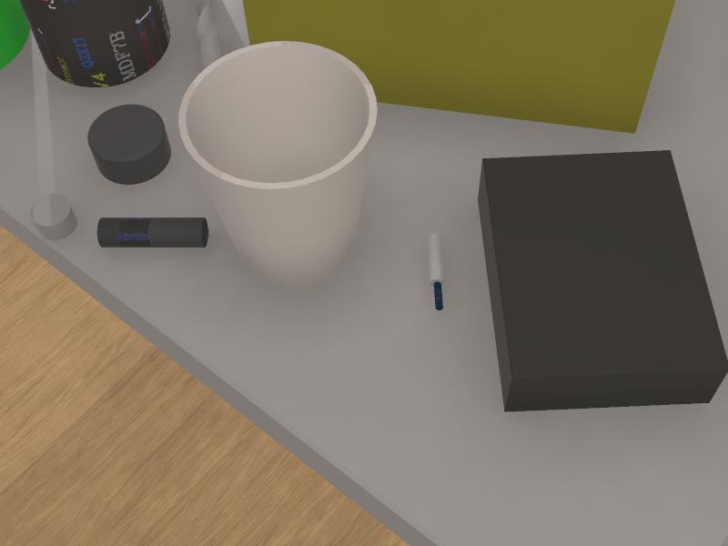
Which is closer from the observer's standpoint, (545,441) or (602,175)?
(545,441)

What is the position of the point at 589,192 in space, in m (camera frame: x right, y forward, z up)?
(0.101, 0.444, 0.036)

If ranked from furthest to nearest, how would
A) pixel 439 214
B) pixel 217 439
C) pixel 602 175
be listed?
pixel 217 439, pixel 439 214, pixel 602 175

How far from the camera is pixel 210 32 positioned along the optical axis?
536 mm

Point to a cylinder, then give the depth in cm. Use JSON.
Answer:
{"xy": [129, 144], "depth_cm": 48.3}

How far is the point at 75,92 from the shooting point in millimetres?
531

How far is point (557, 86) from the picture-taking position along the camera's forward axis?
488 mm

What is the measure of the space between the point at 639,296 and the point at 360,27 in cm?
18.7

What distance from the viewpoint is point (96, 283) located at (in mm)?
468

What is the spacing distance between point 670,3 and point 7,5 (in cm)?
34.0

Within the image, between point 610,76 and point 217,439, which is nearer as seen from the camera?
point 610,76

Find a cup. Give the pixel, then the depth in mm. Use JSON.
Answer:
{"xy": [279, 139], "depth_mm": 459}

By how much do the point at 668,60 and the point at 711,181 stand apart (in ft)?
0.276

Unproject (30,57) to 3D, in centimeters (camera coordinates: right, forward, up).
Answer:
(-18.5, 54.7, 11.9)

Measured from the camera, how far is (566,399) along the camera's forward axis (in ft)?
1.352

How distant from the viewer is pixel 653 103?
516mm

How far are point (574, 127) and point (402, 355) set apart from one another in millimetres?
161

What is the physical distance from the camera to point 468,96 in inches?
19.90

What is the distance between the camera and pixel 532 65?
0.479 metres
